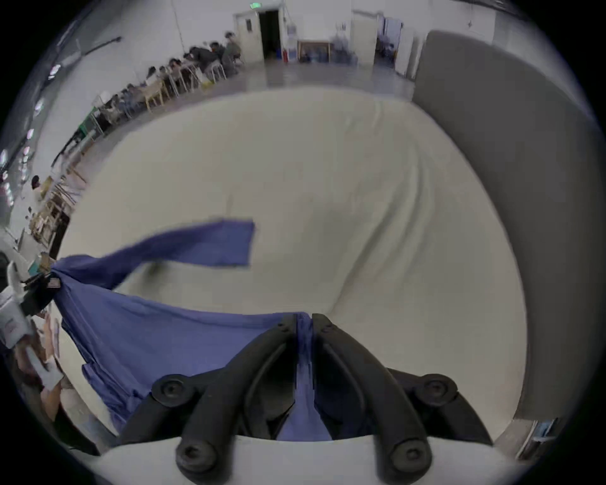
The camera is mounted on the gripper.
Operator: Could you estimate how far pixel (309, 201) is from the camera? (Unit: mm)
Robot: It's about 349 mm away.
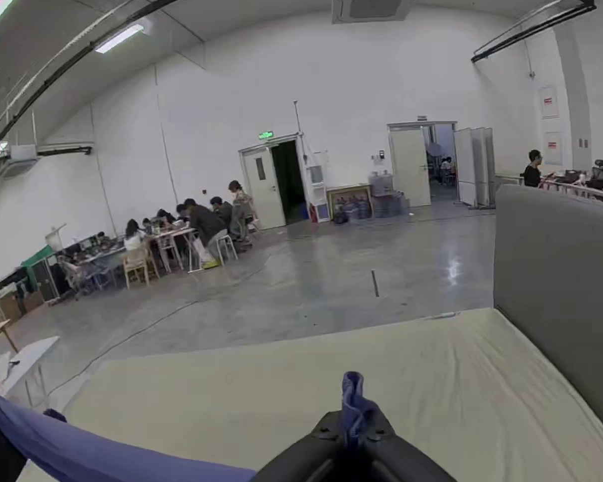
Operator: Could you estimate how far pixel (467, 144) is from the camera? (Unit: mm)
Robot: It's about 5540 mm away.
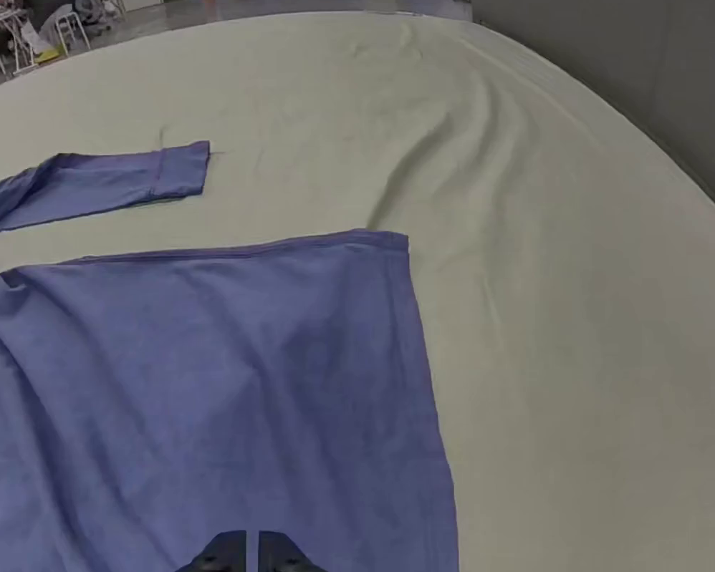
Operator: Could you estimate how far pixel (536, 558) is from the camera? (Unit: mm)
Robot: It's about 169 mm away.
